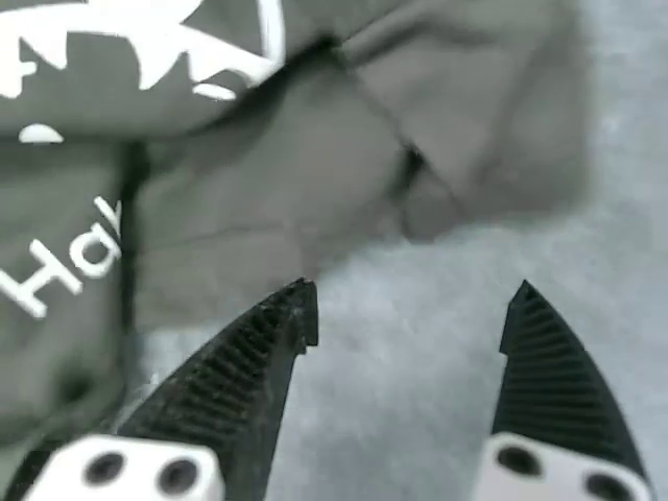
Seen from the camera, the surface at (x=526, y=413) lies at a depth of 85 mm.
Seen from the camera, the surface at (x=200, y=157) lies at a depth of 162 mm.
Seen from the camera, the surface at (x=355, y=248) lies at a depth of 175 mm.
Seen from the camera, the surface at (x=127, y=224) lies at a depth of 166 mm.
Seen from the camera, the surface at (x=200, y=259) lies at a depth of 170 mm.
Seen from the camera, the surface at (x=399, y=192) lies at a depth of 172 mm.
